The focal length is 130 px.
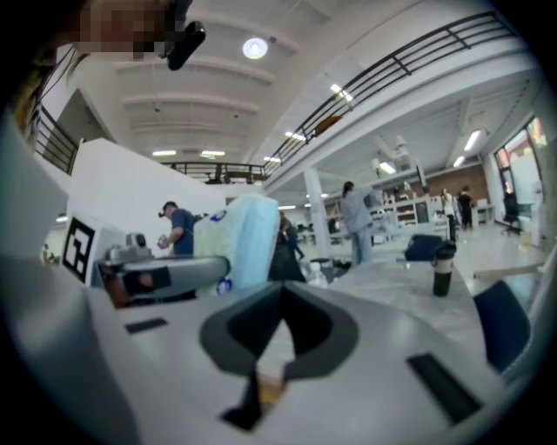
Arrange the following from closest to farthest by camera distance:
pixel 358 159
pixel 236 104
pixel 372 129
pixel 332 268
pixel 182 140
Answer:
pixel 372 129
pixel 332 268
pixel 358 159
pixel 236 104
pixel 182 140

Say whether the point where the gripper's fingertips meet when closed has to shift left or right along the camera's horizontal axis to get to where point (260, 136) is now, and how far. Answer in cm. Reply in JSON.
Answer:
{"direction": "left", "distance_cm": 93.8}

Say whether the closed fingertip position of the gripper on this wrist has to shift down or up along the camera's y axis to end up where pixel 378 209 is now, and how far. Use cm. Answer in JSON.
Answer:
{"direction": "up", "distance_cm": 20.1}

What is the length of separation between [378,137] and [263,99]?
15.892 feet

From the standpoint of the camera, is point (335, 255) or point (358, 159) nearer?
point (335, 255)

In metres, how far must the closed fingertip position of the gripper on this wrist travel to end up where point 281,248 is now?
1.393

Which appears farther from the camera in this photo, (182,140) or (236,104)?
(182,140)

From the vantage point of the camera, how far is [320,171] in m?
3.641

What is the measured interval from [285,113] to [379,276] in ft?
16.085

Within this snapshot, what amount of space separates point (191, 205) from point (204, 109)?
4.724 m

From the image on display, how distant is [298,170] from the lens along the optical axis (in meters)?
3.140

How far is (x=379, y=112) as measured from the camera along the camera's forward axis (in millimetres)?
1351

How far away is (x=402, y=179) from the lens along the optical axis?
154.9 centimetres

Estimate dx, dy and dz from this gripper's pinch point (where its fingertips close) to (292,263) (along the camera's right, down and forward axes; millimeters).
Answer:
(124, 456, 1323)

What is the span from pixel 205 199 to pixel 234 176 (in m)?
2.507

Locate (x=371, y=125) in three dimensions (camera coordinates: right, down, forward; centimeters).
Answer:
(136.3, -143.5, 153.4)

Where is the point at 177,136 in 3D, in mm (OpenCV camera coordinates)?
(-4986, -3882, 4610)

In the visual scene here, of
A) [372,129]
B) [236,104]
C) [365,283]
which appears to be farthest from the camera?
[236,104]

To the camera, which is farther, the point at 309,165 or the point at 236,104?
the point at 236,104

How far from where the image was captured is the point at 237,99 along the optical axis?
4.082 metres

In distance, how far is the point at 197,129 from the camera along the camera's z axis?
475.0cm

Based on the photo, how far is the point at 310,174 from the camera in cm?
284.8

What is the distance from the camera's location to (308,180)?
2.901 metres

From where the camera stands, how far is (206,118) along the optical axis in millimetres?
4385

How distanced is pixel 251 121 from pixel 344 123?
5.197 m

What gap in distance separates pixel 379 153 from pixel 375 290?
11.984ft

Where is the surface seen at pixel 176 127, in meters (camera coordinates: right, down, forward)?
(-4.603, -3.970, 4.055)
